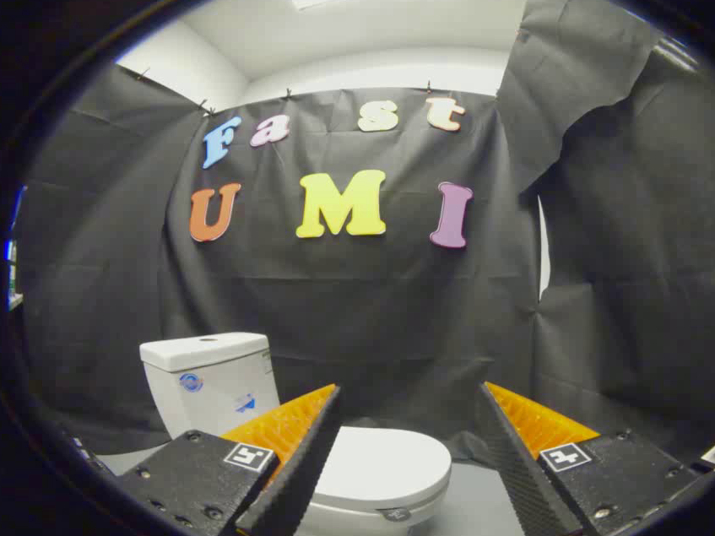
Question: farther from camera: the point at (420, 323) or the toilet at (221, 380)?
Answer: point at (420, 323)

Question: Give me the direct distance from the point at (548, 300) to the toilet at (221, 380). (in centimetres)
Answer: 106.6

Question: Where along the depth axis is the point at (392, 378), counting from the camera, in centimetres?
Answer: 118.5

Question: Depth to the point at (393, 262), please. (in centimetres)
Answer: 119.3

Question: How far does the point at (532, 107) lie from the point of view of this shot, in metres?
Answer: 0.655

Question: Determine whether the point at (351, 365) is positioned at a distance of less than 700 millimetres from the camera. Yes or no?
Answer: No.

